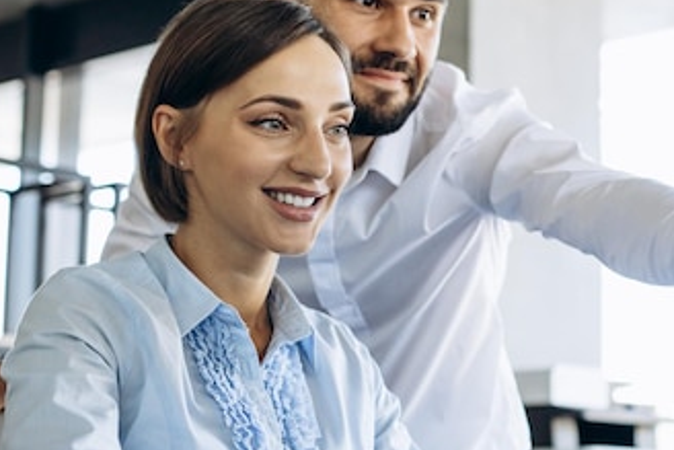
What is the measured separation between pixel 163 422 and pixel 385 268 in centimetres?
84

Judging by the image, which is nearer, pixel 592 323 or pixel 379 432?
pixel 379 432

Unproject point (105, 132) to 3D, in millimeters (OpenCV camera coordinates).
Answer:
(-1110, -444, 8016)

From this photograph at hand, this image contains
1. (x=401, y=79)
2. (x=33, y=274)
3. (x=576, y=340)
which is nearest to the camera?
(x=401, y=79)

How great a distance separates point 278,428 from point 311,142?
245 millimetres

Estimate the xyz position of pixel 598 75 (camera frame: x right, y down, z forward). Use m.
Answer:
(0.87, -0.50, 5.42)

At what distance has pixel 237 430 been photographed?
4.03 ft

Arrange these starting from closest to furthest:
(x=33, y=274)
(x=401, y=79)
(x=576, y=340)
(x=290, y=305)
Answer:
1. (x=290, y=305)
2. (x=401, y=79)
3. (x=576, y=340)
4. (x=33, y=274)

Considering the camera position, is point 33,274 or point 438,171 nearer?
point 438,171

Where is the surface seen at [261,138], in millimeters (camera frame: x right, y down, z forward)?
(-62, -71, 1366)

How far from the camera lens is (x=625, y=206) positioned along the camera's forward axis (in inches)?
72.5

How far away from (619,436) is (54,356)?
332cm

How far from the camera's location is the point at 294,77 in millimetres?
1381

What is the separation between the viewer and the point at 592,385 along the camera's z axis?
4163mm

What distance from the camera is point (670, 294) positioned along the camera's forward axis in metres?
5.09

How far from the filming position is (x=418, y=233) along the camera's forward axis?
203 cm

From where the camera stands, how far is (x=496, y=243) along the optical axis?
2.21 meters

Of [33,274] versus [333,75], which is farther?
[33,274]

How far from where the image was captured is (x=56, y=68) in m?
7.70

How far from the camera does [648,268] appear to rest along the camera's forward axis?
5.80 ft

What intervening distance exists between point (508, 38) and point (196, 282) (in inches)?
155

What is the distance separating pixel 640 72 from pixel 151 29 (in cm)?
246

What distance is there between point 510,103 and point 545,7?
10.6ft
